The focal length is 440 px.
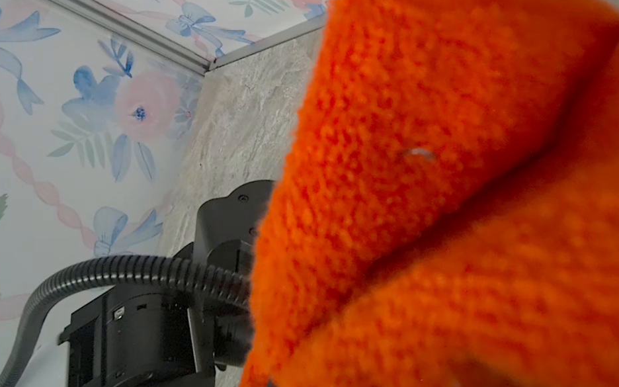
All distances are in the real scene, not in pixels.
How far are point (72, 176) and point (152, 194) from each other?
151 millimetres

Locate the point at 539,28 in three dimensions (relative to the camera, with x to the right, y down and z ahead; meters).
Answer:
(0.033, -0.022, 0.060)

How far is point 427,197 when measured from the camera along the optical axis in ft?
0.22

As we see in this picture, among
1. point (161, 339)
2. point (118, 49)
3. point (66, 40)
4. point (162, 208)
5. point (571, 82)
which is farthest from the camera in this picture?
point (162, 208)

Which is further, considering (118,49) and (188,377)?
(118,49)

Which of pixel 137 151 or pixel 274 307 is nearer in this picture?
pixel 274 307

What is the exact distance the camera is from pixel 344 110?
0.07 m

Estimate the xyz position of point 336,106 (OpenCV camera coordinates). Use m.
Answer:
(0.004, -0.012, 0.066)

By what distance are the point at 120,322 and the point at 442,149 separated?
290mm

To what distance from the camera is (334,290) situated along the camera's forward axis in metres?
0.07

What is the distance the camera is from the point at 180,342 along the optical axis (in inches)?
12.05

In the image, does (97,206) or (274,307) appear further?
(97,206)

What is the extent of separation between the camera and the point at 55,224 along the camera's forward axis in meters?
0.82

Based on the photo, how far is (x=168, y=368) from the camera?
292 mm

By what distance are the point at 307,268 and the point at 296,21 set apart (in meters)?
0.70

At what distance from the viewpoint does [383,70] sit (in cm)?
6.3

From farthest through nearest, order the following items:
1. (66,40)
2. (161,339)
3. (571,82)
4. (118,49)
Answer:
1. (118,49)
2. (66,40)
3. (161,339)
4. (571,82)

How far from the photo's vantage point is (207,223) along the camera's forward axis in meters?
0.28

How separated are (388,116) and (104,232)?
903mm

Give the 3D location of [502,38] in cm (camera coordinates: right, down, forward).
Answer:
(2.8, -2.1, 6.0)

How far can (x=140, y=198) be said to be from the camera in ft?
3.00

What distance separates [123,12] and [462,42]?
90.5 centimetres

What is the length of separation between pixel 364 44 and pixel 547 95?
27 millimetres
